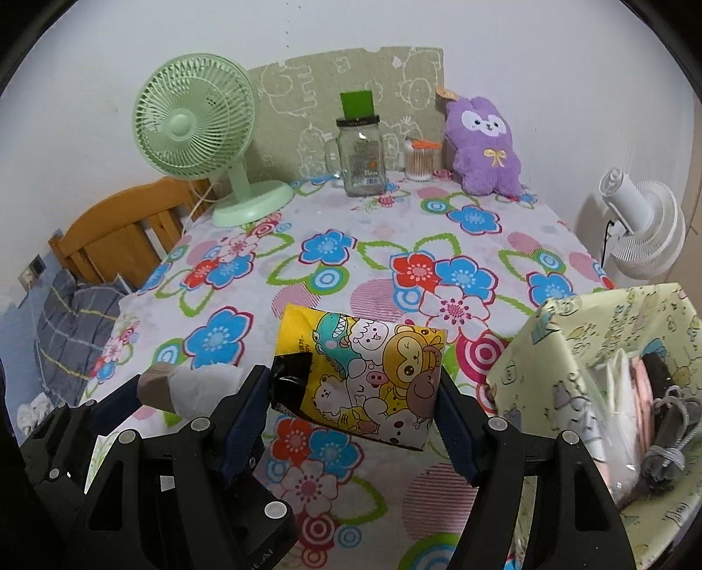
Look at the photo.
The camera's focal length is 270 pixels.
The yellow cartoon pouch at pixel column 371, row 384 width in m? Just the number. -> 0.046
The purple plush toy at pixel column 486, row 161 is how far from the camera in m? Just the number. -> 0.376
